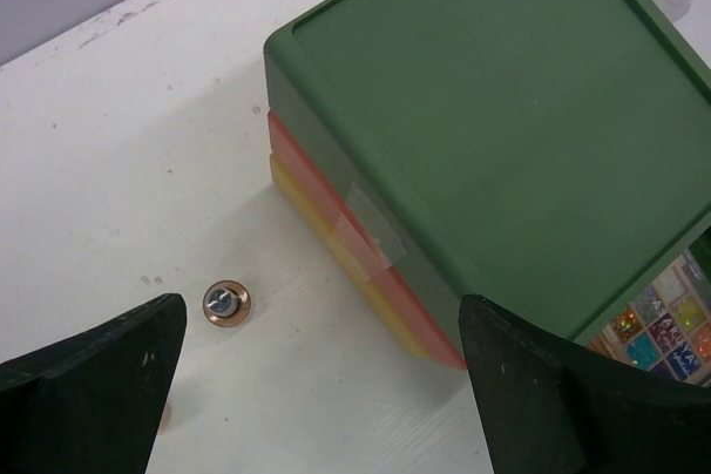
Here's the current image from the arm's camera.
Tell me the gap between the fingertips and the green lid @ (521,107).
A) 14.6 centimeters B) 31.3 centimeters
A) 14.6 centimeters
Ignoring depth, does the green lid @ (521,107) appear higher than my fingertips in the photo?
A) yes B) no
A) yes
